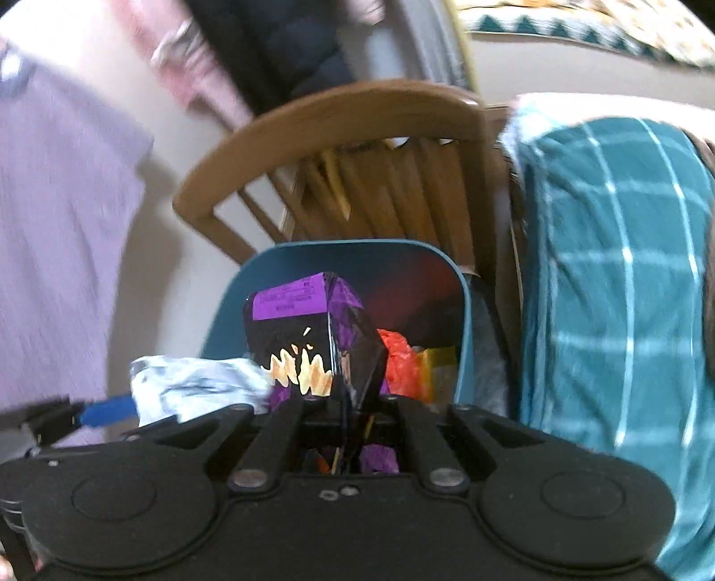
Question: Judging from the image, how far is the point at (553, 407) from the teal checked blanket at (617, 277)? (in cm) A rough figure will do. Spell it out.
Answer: Sixteen centimetres

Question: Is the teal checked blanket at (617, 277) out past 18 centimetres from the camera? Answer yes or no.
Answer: Yes

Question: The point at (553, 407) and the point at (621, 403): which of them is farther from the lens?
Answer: The point at (553, 407)

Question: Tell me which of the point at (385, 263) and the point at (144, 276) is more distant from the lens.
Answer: The point at (144, 276)

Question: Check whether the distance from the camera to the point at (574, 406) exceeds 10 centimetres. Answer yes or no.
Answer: Yes

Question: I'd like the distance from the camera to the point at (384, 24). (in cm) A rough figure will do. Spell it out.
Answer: Eighty-five centimetres

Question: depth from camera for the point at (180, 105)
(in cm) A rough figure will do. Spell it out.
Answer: Seventy-eight centimetres

